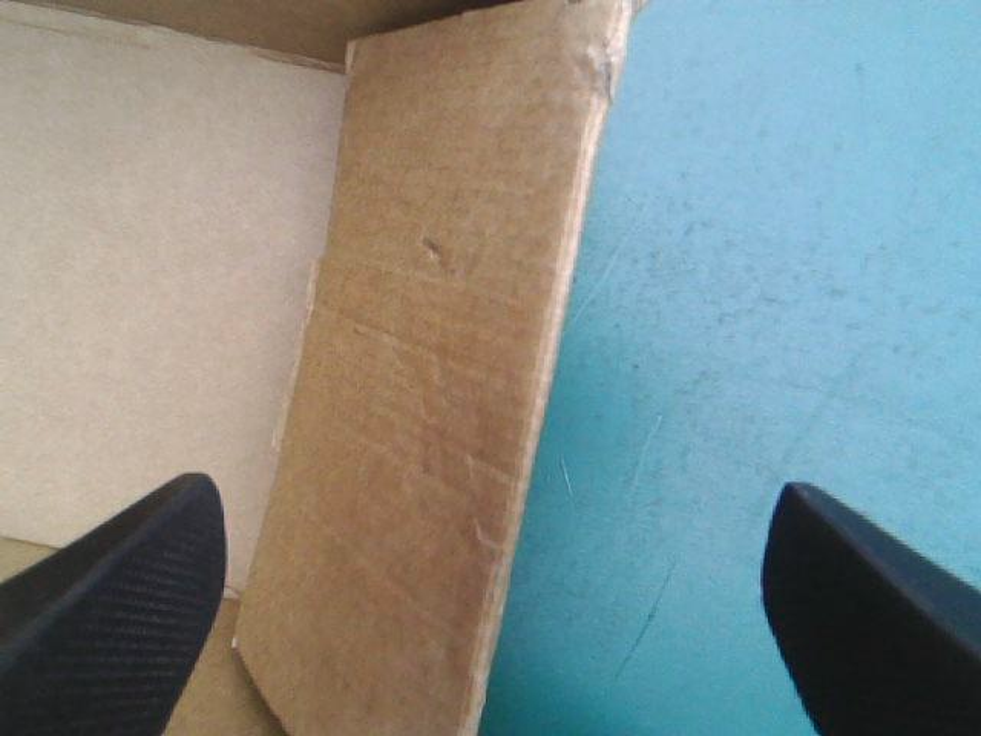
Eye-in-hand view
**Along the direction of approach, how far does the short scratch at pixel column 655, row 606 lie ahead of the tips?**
4.0 inches

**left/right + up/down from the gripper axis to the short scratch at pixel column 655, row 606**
right 2.1 inches and down 4.0 inches

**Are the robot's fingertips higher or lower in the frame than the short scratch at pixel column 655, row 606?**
higher

